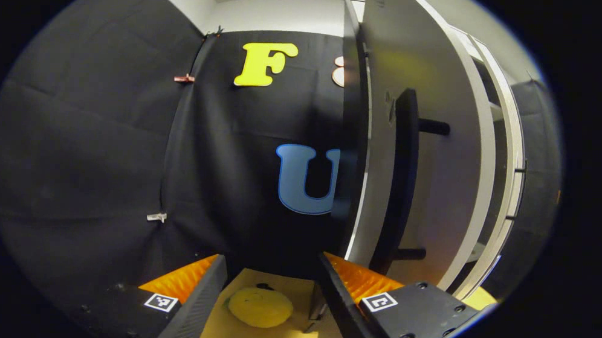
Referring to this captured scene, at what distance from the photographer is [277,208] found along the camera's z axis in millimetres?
833

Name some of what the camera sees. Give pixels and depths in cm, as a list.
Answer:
- round yellow coaster [260, 307]: 42.2 cm

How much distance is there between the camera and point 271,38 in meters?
0.859

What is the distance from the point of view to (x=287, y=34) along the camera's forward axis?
0.866 metres

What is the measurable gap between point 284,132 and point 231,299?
2.536ft

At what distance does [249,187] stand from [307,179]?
0.261 metres

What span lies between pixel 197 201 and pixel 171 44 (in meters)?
0.880

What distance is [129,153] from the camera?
19.35 inches

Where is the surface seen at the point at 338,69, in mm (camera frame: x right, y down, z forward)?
(209, -559, 842)

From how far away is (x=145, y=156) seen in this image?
1.871 feet

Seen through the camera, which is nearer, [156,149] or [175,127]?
[156,149]

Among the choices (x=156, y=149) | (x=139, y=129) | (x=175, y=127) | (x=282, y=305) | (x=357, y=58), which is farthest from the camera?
(x=175, y=127)

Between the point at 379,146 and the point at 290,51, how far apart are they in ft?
2.860

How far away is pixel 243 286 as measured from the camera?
62.8cm

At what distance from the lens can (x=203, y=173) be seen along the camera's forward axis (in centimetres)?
79.6

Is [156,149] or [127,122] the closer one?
[127,122]

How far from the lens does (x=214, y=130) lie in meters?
0.799

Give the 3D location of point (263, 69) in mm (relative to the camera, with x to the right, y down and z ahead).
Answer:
(-170, -569, 835)
